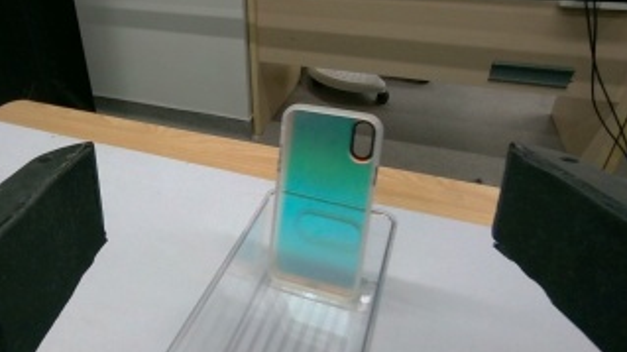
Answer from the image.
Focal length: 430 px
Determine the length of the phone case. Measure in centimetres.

About 14.7cm.

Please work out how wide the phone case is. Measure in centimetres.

Around 7.0cm across.

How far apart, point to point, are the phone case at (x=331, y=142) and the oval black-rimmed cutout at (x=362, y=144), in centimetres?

Around 2.3cm.

